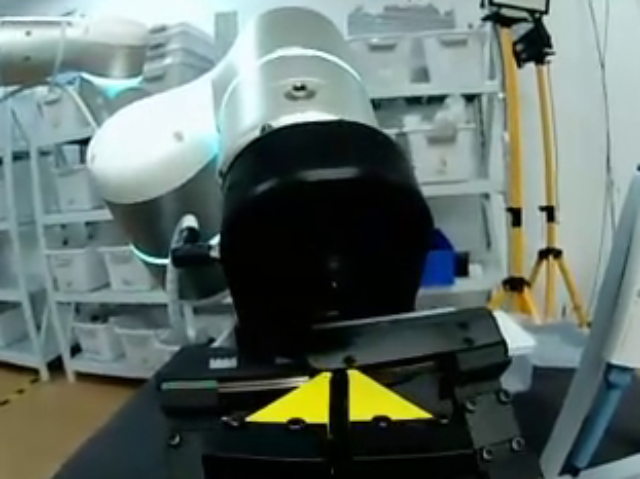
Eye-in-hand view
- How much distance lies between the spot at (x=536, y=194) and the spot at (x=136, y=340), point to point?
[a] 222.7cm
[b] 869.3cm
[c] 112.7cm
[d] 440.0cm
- a
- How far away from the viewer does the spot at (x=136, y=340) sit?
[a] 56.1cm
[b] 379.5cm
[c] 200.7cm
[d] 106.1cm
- c
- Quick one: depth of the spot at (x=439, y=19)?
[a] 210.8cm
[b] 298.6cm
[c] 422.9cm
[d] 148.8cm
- a
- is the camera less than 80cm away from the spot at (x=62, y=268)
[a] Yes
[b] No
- b
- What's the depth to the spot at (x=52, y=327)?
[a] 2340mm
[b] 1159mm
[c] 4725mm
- a
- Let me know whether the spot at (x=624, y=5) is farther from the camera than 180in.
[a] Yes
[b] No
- b
